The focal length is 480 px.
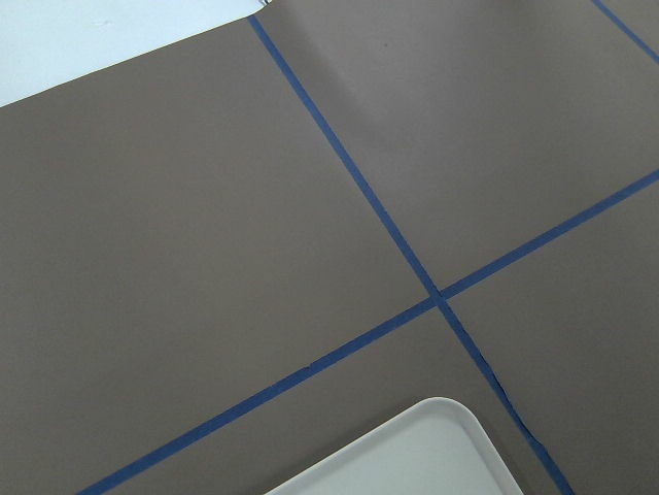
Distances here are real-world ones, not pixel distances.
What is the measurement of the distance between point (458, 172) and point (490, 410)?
0.762 feet

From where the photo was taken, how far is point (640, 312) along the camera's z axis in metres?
0.44

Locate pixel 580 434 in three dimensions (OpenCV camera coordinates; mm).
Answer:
(207, 153, 395)

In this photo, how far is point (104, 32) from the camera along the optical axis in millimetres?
688

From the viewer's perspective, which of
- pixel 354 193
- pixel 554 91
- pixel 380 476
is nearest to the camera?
pixel 380 476

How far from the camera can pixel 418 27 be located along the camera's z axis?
56.9cm

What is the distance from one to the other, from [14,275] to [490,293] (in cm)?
43.5

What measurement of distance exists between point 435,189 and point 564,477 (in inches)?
10.88

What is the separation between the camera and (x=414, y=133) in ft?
1.67

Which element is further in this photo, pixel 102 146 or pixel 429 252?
pixel 102 146

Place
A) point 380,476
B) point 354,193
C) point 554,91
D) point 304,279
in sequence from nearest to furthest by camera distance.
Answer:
point 380,476 → point 304,279 → point 354,193 → point 554,91

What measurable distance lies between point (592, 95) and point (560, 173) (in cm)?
11.8

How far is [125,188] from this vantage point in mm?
473

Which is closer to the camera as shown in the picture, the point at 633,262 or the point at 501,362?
the point at 501,362

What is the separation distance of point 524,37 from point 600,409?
42.1 cm

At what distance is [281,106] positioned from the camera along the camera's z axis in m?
0.52

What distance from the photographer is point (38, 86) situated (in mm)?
645

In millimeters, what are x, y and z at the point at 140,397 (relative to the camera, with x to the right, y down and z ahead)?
(-157, 122, 397)

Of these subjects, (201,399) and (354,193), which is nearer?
(201,399)

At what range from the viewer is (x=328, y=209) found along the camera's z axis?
47.1 centimetres

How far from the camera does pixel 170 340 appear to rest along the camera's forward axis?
1.364ft

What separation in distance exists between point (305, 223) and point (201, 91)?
0.20m

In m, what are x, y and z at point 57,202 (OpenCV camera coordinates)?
(-0.265, -0.046, 0.465)
